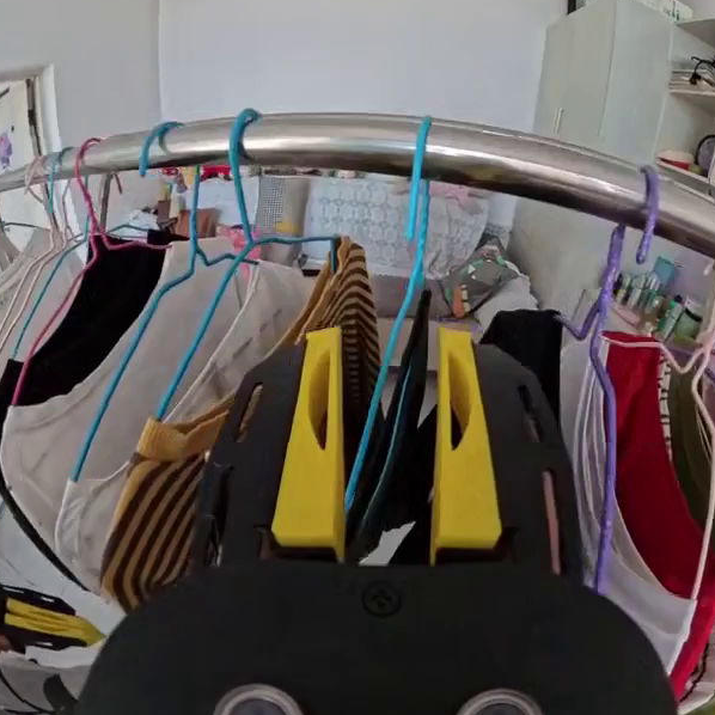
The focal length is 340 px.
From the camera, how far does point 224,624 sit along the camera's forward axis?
0.042 meters

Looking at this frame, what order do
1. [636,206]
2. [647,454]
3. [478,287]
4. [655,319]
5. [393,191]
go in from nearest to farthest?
[636,206]
[647,454]
[655,319]
[478,287]
[393,191]

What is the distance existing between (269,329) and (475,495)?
1.030ft

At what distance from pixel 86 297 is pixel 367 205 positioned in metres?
1.754

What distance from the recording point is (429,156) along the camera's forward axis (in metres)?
0.124

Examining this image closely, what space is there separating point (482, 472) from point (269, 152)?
6.50 inches

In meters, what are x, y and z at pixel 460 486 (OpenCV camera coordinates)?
(0.022, 0.028, 0.067)

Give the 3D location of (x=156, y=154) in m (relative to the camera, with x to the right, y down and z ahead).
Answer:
(-0.125, -0.121, 0.161)

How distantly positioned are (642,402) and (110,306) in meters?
0.510

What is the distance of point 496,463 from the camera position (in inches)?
2.77

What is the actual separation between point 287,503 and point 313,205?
206.2 centimetres

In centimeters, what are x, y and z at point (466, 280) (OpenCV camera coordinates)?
(48.5, -34.0, 141.6)

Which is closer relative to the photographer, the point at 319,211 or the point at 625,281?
the point at 625,281

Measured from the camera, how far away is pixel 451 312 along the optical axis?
57.78 inches

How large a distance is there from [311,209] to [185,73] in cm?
151.9

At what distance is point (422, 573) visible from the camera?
0.049 metres

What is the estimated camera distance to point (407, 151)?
128 millimetres

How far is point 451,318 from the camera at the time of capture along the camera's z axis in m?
1.474

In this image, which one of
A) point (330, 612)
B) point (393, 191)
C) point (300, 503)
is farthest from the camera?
point (393, 191)

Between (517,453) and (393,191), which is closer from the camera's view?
(517,453)

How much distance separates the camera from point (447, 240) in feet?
5.568

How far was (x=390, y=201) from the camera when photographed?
176.0 centimetres

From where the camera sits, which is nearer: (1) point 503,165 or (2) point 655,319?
(1) point 503,165
